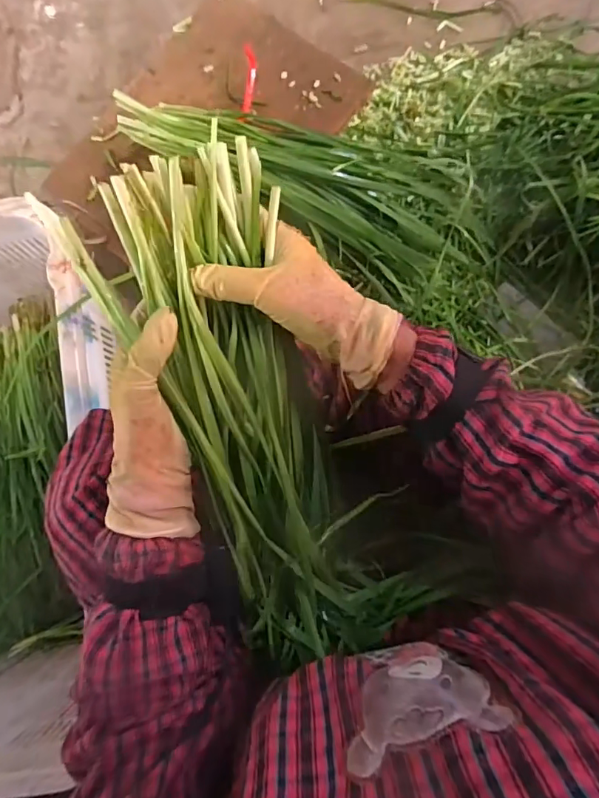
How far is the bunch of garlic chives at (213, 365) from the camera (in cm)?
35.4
